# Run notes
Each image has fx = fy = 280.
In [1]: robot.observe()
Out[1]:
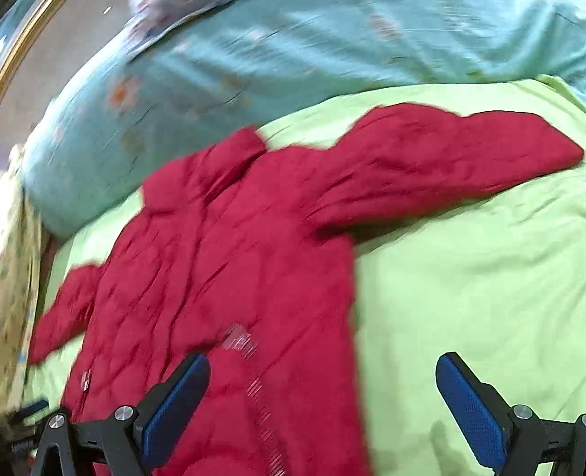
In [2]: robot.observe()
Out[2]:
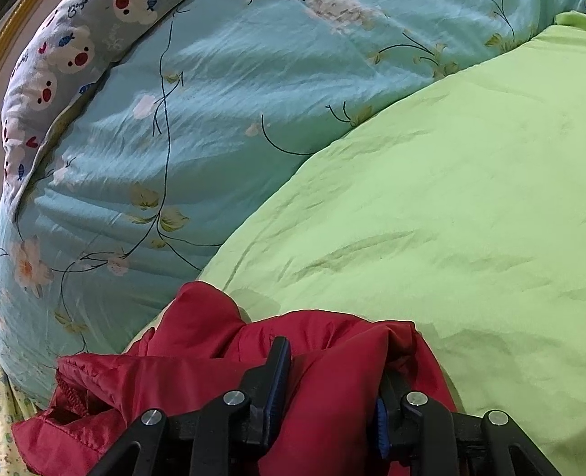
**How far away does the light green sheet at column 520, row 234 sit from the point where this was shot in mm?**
114 millimeters

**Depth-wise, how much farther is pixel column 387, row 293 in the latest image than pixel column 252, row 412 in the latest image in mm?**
87 millimeters

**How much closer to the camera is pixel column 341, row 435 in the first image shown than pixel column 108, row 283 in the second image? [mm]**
161 millimeters

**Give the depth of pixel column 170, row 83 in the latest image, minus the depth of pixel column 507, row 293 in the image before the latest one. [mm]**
53 millimeters

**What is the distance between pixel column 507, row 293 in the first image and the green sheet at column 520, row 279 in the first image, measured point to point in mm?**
22 millimeters

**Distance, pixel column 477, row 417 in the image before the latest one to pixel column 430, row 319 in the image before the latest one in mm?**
177 millimeters

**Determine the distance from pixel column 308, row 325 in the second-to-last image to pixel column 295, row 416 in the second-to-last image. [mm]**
78 millimeters

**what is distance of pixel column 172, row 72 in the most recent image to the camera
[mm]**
249 millimeters

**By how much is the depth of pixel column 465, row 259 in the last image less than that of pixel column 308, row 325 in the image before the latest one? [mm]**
95 millimeters

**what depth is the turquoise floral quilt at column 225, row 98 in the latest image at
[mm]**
258 millimeters

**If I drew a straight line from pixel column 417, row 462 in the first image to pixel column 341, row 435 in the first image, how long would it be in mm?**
71 millimeters

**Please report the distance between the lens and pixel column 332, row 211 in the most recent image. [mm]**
230 millimeters

